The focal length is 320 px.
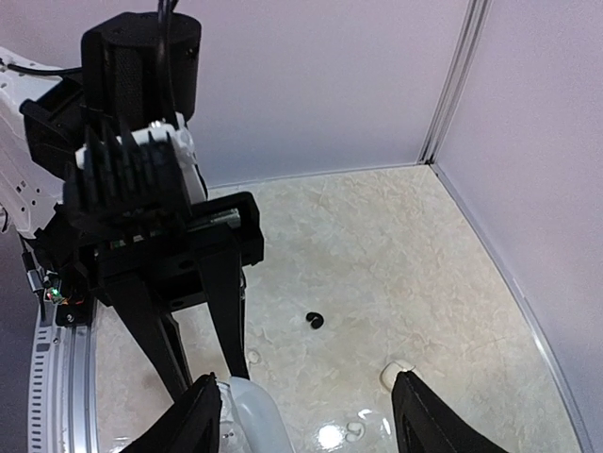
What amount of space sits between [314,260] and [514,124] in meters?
0.44

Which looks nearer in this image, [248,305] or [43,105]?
[43,105]

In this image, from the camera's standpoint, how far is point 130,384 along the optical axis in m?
0.36

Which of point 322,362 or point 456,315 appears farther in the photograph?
point 456,315

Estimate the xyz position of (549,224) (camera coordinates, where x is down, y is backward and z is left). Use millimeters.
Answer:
(-2, -436, -420)

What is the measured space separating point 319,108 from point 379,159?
0.22 metres

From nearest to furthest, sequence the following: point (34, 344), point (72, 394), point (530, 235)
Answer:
point (72, 394) → point (34, 344) → point (530, 235)

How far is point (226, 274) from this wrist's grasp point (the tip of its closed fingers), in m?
0.07

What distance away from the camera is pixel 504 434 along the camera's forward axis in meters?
0.34

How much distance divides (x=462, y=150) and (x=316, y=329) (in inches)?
19.58

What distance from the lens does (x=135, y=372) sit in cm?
37.7

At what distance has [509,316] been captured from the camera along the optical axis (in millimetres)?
465

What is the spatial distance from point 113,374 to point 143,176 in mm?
435

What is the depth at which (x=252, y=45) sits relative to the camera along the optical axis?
471mm

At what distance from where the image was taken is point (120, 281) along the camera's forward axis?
0.425 feet

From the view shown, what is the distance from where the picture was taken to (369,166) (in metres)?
0.76

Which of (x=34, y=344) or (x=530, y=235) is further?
(x=530, y=235)

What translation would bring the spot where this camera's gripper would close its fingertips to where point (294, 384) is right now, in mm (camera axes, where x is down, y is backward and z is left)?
(158, -298, 12)

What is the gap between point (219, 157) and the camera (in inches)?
24.77

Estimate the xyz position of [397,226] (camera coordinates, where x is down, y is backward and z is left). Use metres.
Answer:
(0.004, -0.581, -0.175)

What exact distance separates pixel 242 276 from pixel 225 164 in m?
0.53

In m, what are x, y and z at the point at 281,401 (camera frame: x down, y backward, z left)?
(0.229, -0.375, 0.028)

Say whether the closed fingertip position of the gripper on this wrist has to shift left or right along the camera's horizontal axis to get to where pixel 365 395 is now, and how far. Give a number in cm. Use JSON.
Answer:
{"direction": "right", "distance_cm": 8.2}

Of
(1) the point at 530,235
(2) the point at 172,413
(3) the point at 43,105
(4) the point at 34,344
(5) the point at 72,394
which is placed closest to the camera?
(2) the point at 172,413

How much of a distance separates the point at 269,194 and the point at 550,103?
535 mm

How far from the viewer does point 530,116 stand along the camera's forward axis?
17.16 inches

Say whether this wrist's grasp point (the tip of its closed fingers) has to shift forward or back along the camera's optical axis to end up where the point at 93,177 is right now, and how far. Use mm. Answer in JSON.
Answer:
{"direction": "back", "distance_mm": 24}
